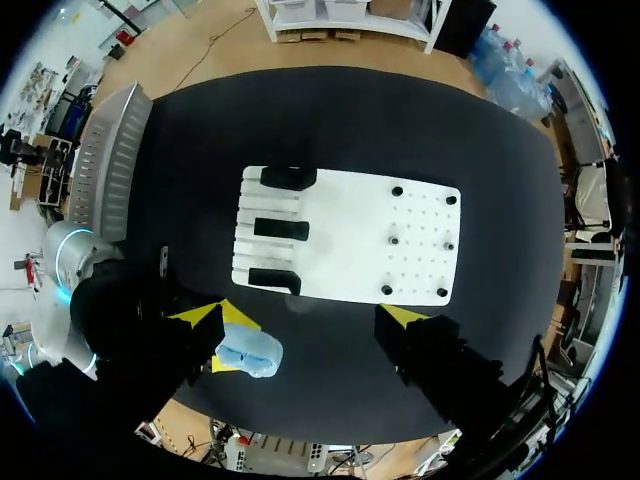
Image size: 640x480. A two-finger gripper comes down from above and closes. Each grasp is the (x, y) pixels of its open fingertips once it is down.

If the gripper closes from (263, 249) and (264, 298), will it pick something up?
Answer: Yes

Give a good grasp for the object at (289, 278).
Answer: [[276, 293], [280, 260]]

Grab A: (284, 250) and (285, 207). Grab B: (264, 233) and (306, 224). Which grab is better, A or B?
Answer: A

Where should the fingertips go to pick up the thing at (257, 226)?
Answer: [[282, 246], [286, 211]]

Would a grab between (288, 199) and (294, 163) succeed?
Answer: Yes

